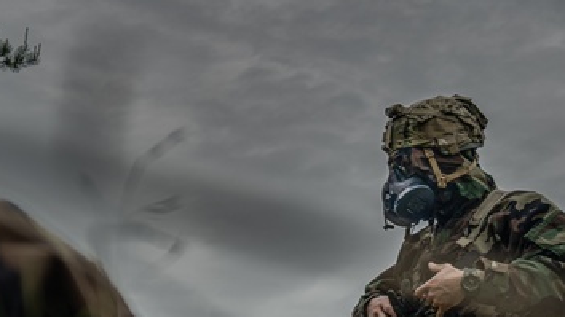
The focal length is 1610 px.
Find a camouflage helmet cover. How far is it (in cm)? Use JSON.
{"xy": [434, 125], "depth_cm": 478.3}
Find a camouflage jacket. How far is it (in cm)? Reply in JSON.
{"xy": [497, 308], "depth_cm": 440.7}
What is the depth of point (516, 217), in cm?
457.4
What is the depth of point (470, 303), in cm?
441.5
